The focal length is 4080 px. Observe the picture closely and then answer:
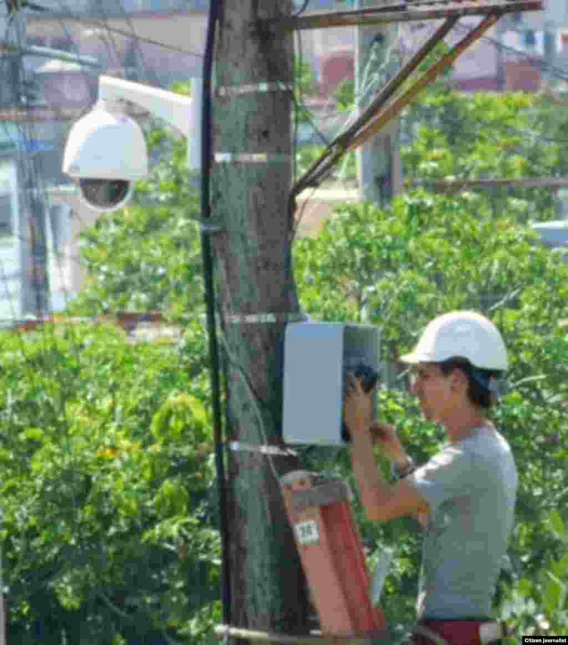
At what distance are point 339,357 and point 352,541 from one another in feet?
1.95

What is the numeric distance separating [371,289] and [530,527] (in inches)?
87.2

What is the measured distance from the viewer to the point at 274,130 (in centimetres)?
1411

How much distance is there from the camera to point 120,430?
74.9 ft

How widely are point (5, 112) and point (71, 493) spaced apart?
53.2 feet

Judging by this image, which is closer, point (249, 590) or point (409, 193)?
point (249, 590)

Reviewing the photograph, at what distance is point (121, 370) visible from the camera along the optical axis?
84.0 ft

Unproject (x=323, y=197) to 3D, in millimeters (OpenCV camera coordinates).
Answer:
(387, -1241, 40406)

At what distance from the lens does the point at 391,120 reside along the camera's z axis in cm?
1423

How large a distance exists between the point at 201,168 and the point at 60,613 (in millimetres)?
8016

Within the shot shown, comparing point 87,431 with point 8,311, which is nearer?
point 87,431

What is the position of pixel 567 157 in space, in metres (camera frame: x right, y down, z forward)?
(4.16, -2.42, 59.91)

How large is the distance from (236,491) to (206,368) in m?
8.18

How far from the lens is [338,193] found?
45656mm

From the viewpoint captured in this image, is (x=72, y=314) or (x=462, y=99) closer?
(x=72, y=314)

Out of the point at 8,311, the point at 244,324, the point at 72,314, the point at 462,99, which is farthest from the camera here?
the point at 8,311

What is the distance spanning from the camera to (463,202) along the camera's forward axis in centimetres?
2948

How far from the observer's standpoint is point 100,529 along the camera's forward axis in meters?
21.5

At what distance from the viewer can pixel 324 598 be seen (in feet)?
43.3

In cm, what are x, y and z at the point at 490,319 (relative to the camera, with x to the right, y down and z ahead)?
(110, -1, 2177)

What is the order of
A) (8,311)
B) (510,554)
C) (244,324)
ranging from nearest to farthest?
(244,324), (510,554), (8,311)

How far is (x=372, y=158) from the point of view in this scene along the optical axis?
2989 centimetres

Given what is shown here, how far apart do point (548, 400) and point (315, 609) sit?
7.47 metres
